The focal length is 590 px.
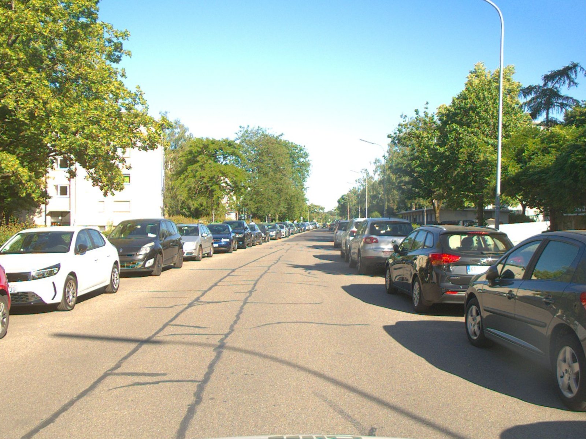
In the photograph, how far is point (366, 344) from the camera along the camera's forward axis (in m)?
7.66

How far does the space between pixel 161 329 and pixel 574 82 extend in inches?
1679

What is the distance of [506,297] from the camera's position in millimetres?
6604

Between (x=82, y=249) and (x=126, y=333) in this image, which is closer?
(x=126, y=333)

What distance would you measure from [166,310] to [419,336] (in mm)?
4622

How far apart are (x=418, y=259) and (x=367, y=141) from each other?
4624cm

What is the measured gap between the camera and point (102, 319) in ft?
32.2

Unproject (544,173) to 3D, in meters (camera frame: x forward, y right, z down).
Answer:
(20.45, 8.65, -1.51)

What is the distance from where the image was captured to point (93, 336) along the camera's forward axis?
833 centimetres

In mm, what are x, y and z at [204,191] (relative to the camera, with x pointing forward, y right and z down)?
(69835, -10445, -3169)

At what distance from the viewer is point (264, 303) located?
11.2 m

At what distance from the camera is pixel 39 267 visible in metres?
9.99

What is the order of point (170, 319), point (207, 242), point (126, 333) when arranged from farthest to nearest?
point (207, 242) > point (170, 319) > point (126, 333)

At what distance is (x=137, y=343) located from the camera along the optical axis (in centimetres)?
777

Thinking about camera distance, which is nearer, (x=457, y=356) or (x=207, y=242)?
(x=457, y=356)

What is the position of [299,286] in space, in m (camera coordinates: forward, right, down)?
(14.12, 0.14, 1.54)

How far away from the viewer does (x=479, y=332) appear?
7.71 m

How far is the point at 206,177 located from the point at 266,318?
53.9m

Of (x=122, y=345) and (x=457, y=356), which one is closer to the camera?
(x=457, y=356)

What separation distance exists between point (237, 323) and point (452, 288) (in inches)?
138

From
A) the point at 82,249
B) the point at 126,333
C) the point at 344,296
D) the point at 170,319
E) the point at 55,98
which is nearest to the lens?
the point at 126,333

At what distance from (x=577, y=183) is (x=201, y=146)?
48.9 metres

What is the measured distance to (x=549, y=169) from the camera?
20.1 meters
